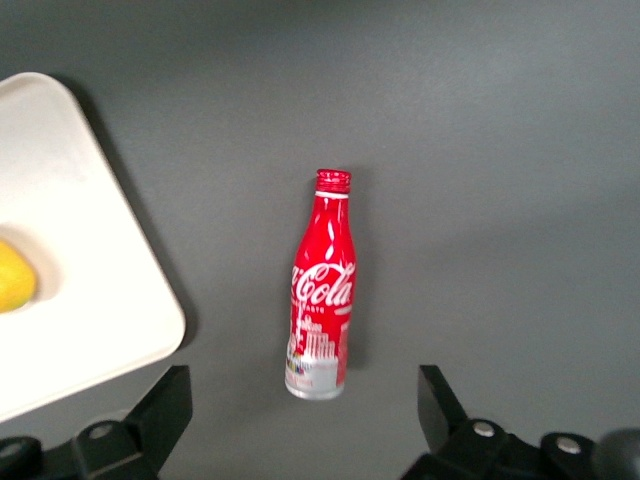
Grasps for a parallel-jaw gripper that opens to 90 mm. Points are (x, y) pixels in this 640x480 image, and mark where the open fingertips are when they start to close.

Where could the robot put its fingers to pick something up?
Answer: [[281, 277], [366, 285]]

